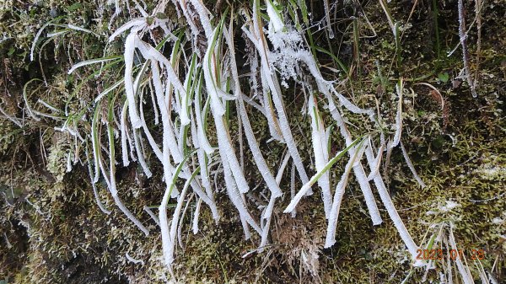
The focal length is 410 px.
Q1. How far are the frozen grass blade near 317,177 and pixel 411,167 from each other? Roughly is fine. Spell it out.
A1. seventeen centimetres

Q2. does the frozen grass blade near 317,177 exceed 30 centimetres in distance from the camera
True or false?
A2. true

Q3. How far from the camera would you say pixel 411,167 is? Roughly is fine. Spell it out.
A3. fifty-nine centimetres

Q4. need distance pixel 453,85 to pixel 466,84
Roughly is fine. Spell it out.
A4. two centimetres

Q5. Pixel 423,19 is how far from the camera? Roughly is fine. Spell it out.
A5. sixty centimetres

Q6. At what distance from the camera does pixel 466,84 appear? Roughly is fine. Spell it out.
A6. fifty-eight centimetres

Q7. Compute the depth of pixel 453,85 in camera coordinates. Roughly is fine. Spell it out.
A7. fifty-eight centimetres

